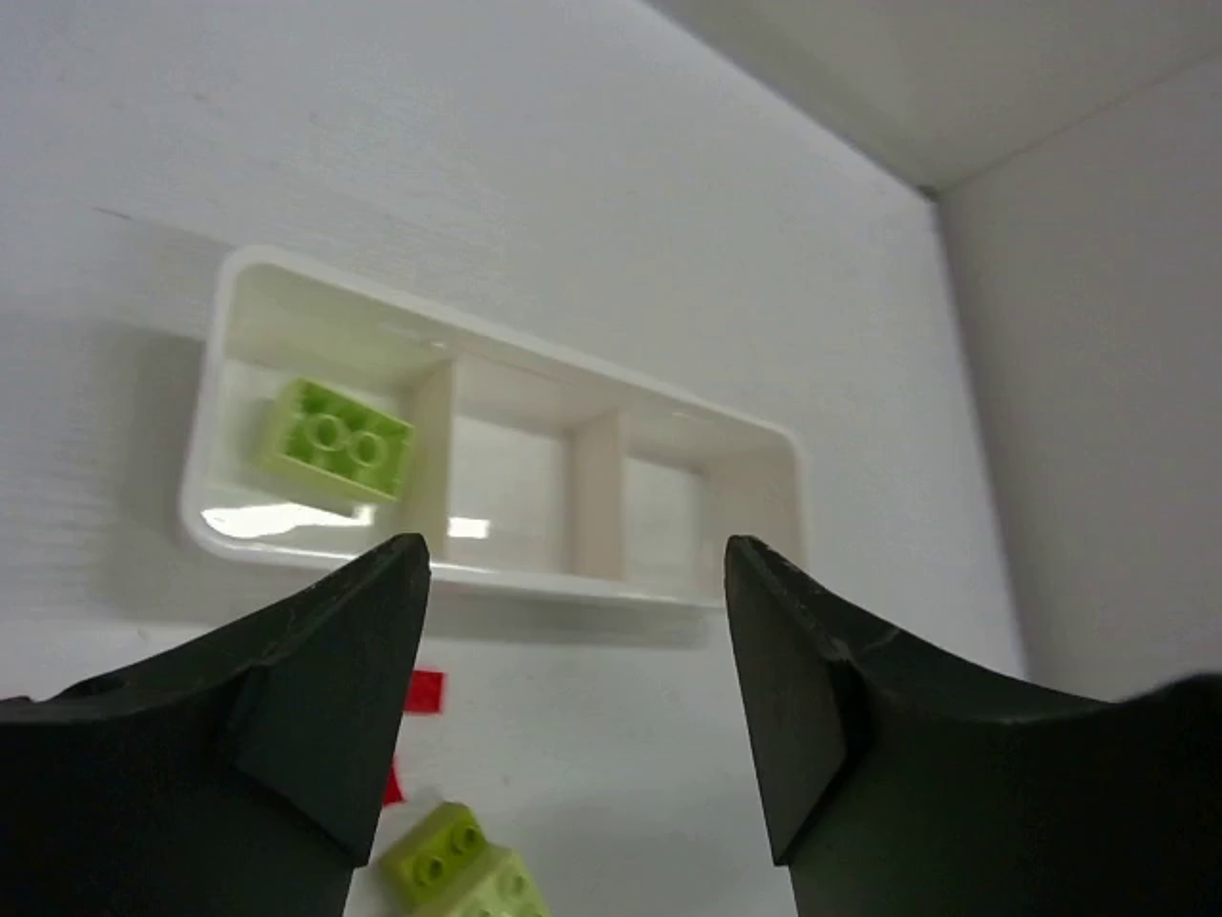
Looking at this picture, how long is the lime green lego at x=329, y=440?
[1] 7.0 cm
[2] 5.0 cm

2

Could you tell me whether the lime green lego at x=329, y=440 would fit into a gap 2 cm wide?
[1] No
[2] Yes

1

How far away does the white tray at x=569, y=478 sit from the point where this was shot?
[1] 16.6 cm
[2] 36.0 cm

2

how far away is the lime green lego at x=329, y=440 from the camera in this shot
[1] 48.7 cm
[2] 26.7 cm
[3] 162.0 cm
[4] 88.9 cm

2

